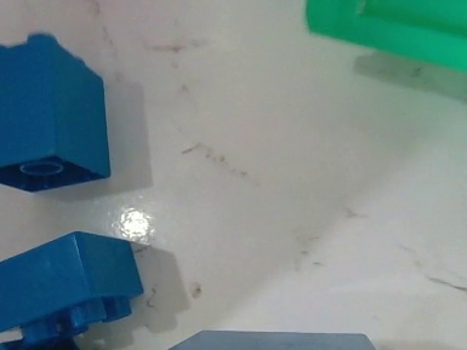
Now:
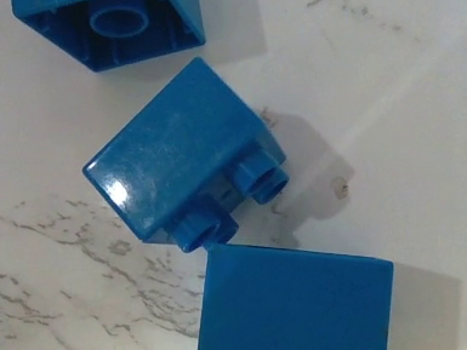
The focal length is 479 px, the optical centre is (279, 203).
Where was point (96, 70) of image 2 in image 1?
[32, 191]
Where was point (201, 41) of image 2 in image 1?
[106, 175]
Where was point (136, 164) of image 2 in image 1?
[32, 282]
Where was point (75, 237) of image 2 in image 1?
hidden
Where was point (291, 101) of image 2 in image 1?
[166, 223]
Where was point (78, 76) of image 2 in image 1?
[20, 194]
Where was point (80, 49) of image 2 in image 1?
[17, 182]
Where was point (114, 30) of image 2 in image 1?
[38, 173]
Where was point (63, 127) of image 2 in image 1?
[7, 232]
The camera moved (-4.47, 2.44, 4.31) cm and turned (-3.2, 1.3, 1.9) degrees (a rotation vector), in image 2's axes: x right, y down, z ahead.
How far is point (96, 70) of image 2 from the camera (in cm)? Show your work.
In image 1: (32, 191)
Lens distortion: small
With the camera's turn undone = (32, 191) rotated by (3.2, -1.3, -1.9) degrees = (17, 172)
Parallax in y = 172 - 70 = 102 px
Pixels from centre = 172 - 203 = -31 px
Depth = (focal length * move down - pixels from centre * move ahead) / parallax = (479 * 2.44 - (-31) * 4.31) / 102 = (1168.76 - (-133.61)) / 102 = 1302.37 / 102 = 12.8 cm
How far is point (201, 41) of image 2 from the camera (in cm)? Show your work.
In image 1: (106, 175)
Lens distortion: small
With the camera's turn undone = (106, 175) rotated by (3.2, -1.3, -1.9) degrees = (91, 154)
Parallax in y = 154 - 41 = 113 px
Pixels from centre = 154 - 203 = -49 px
Depth = (focal length * move down - pixels from centre * move ahead) / parallax = (479 * 2.44 - (-49) * 4.31) / 113 = (1168.76 - (-211.19)) / 113 = 1379.95 / 113 = 12.2 cm
